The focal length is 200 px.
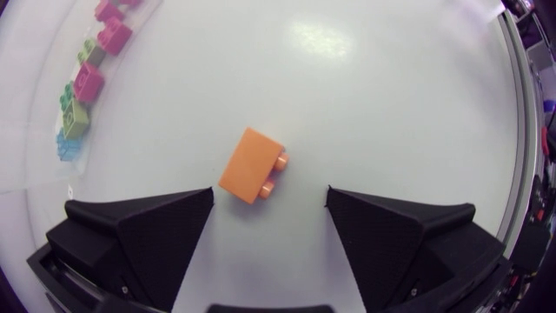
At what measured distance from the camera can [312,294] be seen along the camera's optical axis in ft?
0.358

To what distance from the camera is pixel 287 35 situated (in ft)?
0.400

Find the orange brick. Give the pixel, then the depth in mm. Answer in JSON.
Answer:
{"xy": [252, 165], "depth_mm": 92}

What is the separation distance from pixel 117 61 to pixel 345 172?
220 millimetres

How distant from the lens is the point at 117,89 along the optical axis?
0.137 metres

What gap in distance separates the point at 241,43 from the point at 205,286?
0.609ft

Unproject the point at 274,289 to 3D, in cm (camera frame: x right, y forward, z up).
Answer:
(0.4, 11.2, -10.6)

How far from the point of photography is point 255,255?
11.6 cm

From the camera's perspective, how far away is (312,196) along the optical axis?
0.114 metres

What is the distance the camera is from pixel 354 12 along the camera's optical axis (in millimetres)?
118

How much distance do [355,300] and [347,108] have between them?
5.72 inches

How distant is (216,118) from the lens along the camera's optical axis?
12.4 centimetres

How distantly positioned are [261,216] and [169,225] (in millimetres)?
64

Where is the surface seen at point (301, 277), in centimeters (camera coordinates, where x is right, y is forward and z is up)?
(2.2, 11.1, -9.4)

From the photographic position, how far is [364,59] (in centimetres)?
11.5
